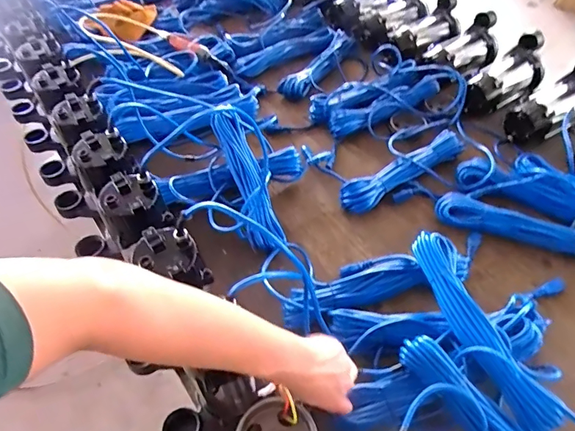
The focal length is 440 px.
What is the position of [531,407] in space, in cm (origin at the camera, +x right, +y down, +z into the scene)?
(33.6, 26.4, 59.9)

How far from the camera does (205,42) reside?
1.361m

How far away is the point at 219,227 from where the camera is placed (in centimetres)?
86.0

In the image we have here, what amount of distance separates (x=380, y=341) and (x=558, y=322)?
0.331 metres

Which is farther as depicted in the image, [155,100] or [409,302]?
[155,100]

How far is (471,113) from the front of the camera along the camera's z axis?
1.182 m

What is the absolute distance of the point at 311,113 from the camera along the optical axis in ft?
3.814

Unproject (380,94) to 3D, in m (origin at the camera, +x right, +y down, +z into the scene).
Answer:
(0.250, -0.324, 1.177)

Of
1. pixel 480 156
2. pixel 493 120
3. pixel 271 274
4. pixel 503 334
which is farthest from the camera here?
pixel 493 120

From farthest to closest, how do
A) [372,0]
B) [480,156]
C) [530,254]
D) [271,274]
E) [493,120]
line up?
[372,0] > [493,120] > [480,156] > [530,254] > [271,274]

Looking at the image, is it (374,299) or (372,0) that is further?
(372,0)

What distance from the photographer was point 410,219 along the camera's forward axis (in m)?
0.964

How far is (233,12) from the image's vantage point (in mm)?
1576

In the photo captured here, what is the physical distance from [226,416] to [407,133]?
2.510 feet

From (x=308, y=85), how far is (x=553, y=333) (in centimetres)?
85.4

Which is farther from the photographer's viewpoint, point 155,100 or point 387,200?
point 155,100

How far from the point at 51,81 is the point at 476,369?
36.30 inches

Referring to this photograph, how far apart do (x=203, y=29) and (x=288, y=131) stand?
0.637 metres

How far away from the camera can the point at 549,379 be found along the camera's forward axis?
0.633 m

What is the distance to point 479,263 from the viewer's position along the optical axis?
84.2cm

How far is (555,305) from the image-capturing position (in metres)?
0.795

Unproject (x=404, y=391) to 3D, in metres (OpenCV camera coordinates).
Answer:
(0.176, 0.264, 0.655)

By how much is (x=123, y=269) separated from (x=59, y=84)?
664 millimetres
